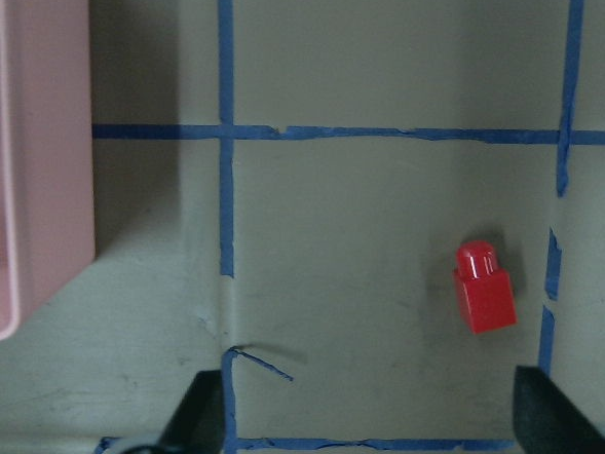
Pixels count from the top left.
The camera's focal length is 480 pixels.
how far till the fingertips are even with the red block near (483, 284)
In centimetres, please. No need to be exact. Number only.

16

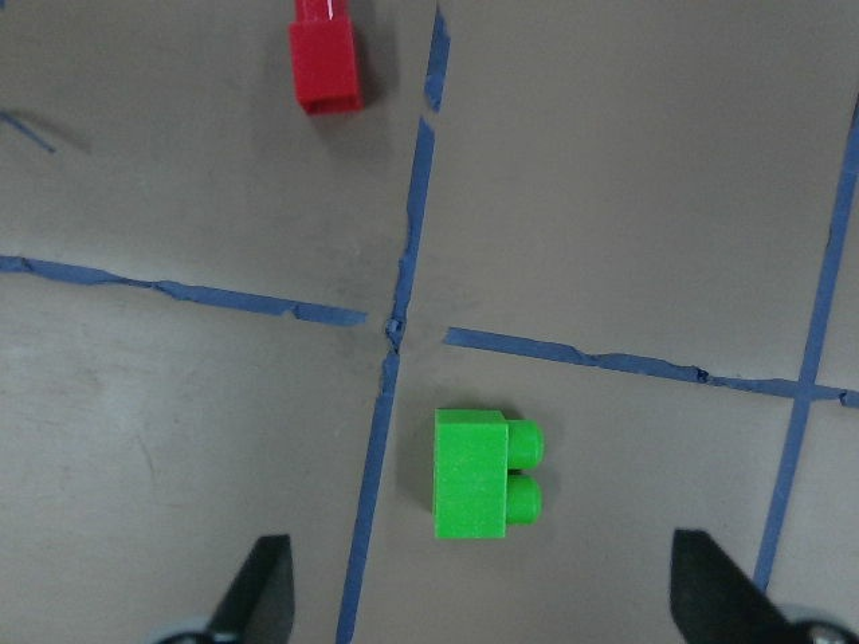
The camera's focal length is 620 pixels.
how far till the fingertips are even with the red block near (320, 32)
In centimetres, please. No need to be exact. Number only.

16

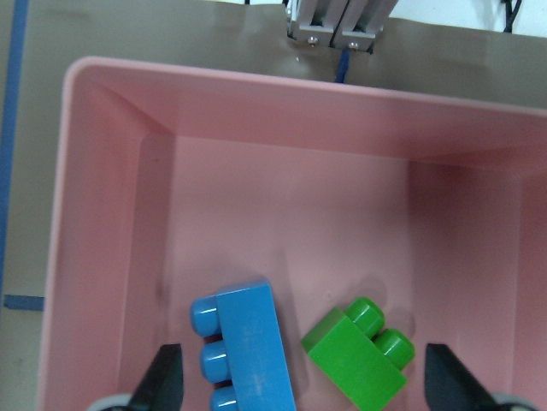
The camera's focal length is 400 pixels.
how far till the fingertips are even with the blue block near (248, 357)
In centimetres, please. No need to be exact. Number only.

10

